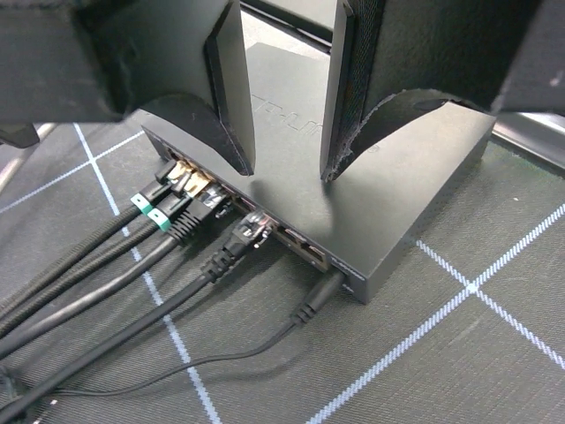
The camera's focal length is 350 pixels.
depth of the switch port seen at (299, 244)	0.15 m
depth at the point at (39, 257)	0.19 m
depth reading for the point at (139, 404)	0.13 m
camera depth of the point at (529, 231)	0.15 m
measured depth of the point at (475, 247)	0.15 m
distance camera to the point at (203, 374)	0.14 m
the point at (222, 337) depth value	0.14 m
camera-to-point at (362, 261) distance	0.13 m
